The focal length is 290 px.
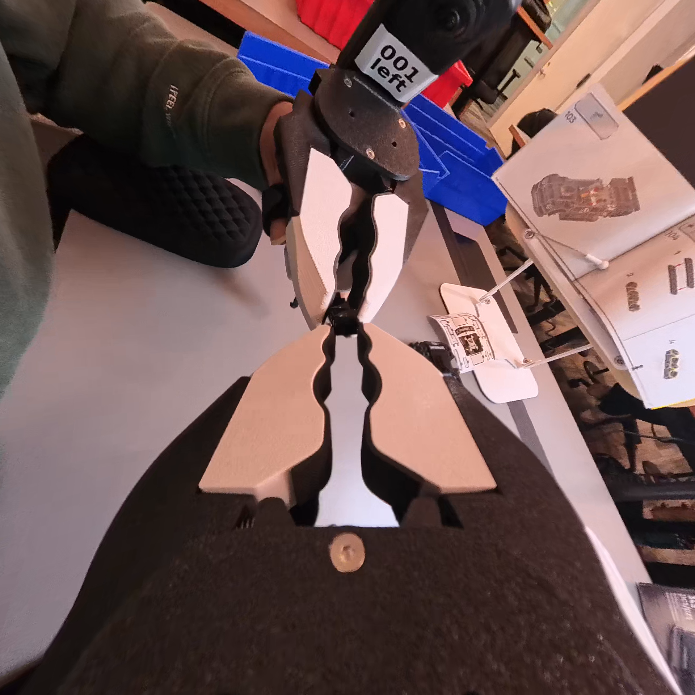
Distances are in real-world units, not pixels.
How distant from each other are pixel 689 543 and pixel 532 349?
182.4 centimetres

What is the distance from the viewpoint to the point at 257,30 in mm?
525

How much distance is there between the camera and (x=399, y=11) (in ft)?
0.427

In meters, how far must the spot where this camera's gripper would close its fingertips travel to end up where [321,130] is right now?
0.109

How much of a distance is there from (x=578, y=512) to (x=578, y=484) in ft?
0.159

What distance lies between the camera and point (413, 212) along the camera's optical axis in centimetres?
18.2

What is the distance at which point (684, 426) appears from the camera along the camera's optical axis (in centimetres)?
122.3

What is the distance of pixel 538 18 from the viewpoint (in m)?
2.336

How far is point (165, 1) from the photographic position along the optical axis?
1.787 ft

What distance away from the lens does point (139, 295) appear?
26.1cm

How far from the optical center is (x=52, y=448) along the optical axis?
0.191 metres

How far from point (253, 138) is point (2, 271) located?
17.1cm

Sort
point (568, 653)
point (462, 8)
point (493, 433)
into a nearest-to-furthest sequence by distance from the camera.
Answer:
point (568, 653) → point (493, 433) → point (462, 8)

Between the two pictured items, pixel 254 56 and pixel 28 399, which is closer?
pixel 28 399

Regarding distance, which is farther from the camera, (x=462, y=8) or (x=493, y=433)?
(x=462, y=8)

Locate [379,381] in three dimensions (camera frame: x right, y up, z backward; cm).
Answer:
(1.0, -1.1, -9.4)

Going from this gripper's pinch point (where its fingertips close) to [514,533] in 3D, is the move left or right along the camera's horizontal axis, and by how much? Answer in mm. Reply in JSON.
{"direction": "right", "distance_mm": 32}

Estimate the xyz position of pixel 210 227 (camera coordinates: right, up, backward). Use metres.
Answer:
(-0.145, 0.126, -0.308)

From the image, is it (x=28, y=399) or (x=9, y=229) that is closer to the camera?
(x=9, y=229)

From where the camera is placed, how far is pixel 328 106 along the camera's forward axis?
6.08 inches

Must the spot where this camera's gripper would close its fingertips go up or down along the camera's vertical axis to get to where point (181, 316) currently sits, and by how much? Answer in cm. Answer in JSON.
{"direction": "up", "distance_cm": 2.1}

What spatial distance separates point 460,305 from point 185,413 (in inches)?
18.12

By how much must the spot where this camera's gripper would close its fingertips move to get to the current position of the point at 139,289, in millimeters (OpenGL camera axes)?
(-188, 44, -119)

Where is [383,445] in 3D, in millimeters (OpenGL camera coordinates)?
(9, -24, -73)

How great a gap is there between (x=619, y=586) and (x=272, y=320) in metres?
0.496

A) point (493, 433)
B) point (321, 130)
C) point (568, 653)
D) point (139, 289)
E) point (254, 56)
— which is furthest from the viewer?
point (254, 56)

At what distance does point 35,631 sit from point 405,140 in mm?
349
